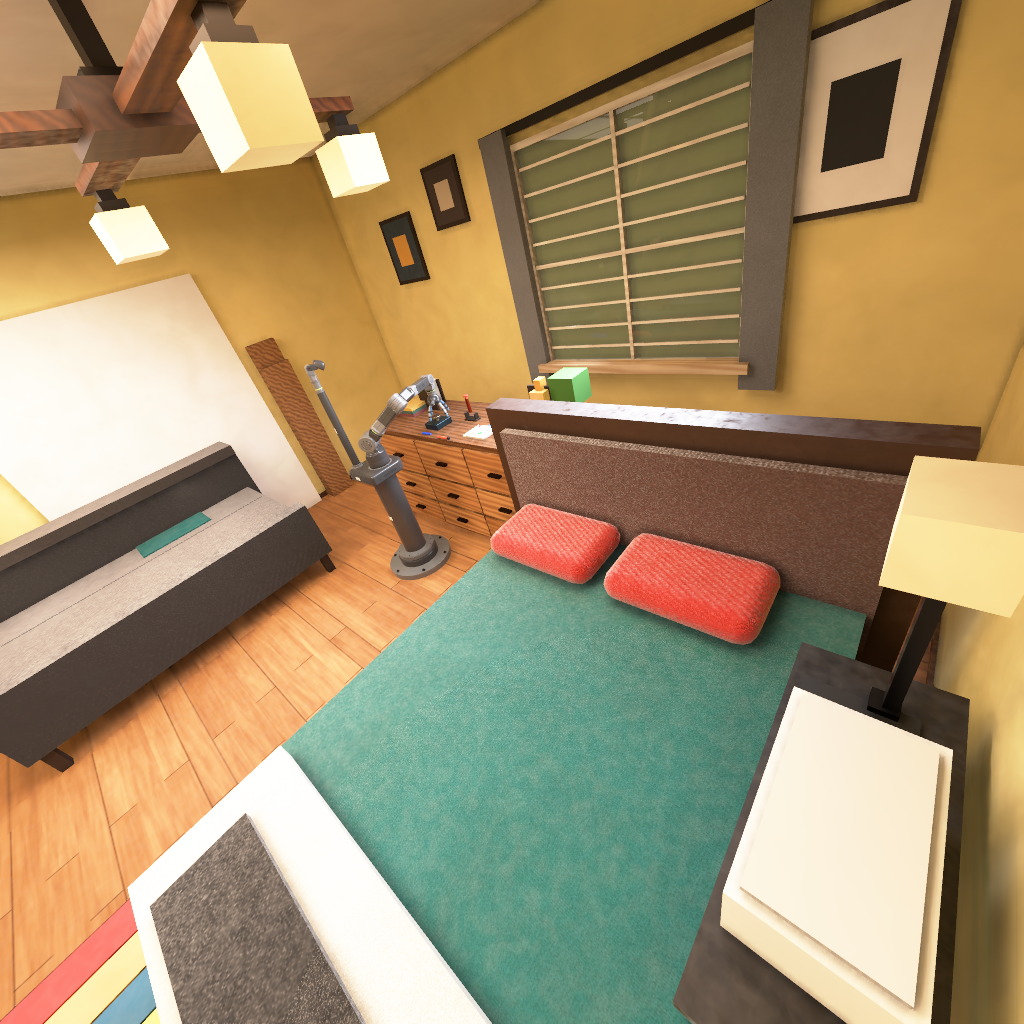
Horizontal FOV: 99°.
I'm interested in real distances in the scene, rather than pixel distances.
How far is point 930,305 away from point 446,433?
2.664 metres

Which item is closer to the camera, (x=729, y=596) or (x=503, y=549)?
(x=729, y=596)

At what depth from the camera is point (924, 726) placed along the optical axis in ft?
3.398

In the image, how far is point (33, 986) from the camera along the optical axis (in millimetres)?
1711

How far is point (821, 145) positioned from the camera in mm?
1948

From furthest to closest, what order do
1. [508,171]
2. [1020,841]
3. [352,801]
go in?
[508,171], [352,801], [1020,841]

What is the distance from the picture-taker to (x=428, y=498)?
142.09 inches

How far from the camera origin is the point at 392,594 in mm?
3126

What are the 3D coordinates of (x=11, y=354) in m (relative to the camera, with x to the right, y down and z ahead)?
(-3.330, -1.048, 2.900)

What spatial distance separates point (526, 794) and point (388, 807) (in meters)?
0.450

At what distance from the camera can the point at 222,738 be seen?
8.070 ft

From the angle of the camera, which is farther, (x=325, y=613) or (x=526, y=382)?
(x=526, y=382)

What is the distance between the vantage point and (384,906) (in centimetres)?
111.4

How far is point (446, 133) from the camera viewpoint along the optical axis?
3.055m

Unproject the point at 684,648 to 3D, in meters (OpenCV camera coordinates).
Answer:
(0.629, 0.498, 1.590)

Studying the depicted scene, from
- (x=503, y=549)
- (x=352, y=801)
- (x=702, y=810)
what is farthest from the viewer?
(x=503, y=549)

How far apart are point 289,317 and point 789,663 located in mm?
4701

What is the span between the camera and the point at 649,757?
1.322 metres

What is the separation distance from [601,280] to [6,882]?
14.952 feet

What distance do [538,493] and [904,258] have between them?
6.555ft

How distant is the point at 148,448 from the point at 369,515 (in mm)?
1791

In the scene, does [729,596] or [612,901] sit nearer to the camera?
[612,901]

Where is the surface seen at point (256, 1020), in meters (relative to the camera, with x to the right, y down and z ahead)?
(-0.572, 1.138, 0.976)
